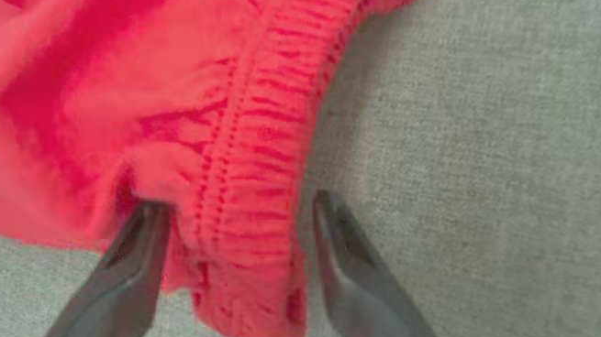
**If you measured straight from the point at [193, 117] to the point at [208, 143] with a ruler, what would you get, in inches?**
around 0.3 inches

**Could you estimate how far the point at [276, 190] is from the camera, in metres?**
around 0.086 metres

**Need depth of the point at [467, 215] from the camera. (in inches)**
around 4.1 inches

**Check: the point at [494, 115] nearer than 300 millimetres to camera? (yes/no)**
yes

